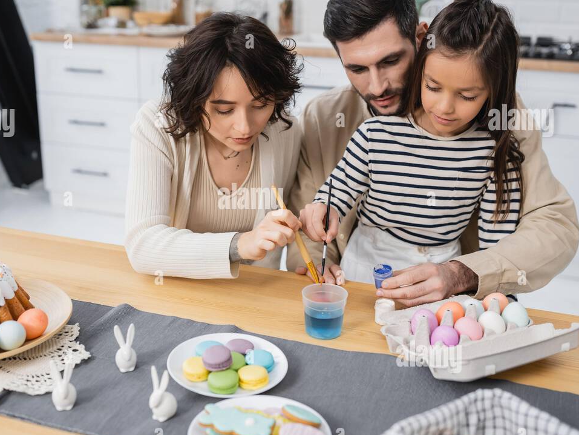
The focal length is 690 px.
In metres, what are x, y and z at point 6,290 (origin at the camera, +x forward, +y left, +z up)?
(1.17, 0.49, -0.13)

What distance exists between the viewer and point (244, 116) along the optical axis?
1.52 m

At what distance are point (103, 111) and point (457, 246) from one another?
2511 mm

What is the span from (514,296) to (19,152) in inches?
128

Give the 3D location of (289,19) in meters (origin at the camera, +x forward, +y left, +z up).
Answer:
(3.81, 0.00, 1.08)

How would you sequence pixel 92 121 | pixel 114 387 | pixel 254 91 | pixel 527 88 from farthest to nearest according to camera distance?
pixel 92 121
pixel 527 88
pixel 254 91
pixel 114 387

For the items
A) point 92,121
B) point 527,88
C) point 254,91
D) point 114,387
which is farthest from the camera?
point 92,121

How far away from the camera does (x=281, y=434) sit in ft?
3.06

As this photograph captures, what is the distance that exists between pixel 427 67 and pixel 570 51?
1887mm

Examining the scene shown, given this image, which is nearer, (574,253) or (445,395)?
(445,395)

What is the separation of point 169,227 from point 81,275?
0.71 ft

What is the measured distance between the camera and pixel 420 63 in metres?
1.55

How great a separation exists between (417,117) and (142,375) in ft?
3.03

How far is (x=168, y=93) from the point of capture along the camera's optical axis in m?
1.64

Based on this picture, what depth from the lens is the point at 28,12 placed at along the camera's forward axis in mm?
4232

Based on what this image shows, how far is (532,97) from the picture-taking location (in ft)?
10.1

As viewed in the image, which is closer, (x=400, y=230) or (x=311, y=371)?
(x=311, y=371)

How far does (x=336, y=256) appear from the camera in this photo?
1.96 meters

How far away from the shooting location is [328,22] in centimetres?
176

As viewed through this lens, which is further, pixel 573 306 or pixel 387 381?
pixel 573 306

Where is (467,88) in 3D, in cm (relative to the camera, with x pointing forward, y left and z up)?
(145, -37, 26)

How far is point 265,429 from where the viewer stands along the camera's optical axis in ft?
3.07

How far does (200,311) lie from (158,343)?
0.15 metres
